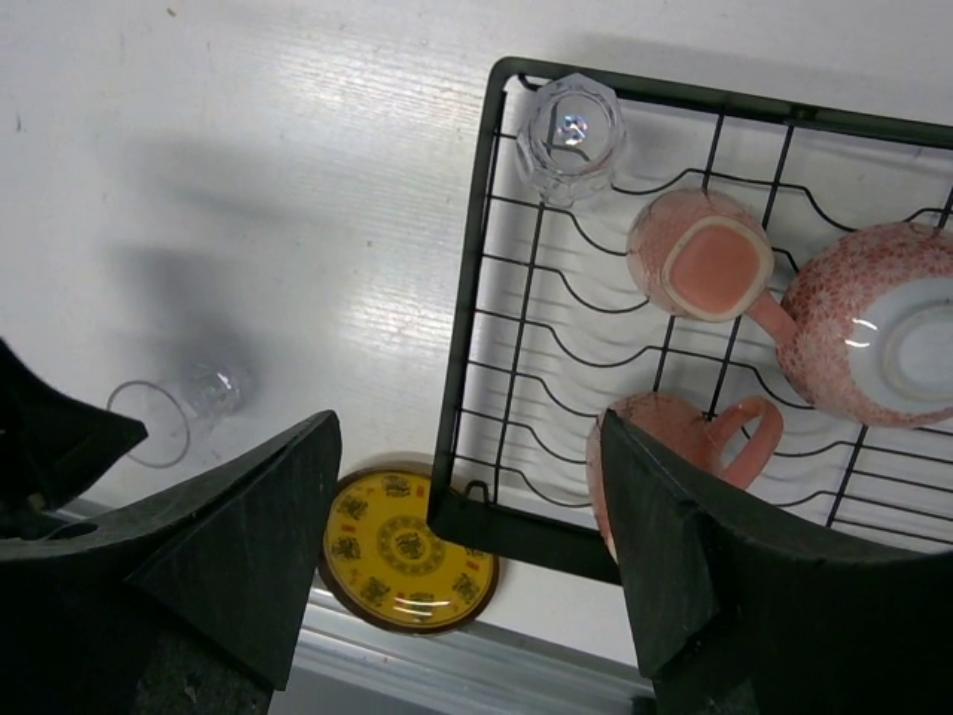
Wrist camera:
If the image were mistakenly rotated 180 degrees, which side of centre would the salmon-pink mug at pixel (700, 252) land on, right or left?
left
As seen from the camera, a string stretched from the gripper to the salmon-pink mug would run in which direction, left or right?
right
